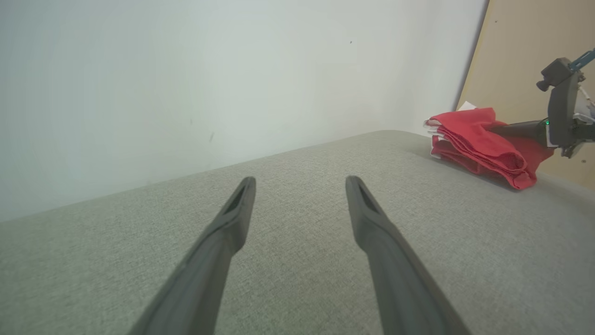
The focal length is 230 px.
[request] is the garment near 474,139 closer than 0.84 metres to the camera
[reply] Yep
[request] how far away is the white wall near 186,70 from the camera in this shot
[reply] 37.4 centimetres
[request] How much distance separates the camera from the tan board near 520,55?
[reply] 87.5 centimetres
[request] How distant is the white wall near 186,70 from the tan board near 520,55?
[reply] 126.9 centimetres
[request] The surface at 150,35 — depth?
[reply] 32.7 centimetres
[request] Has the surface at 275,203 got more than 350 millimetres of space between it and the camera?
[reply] Nope
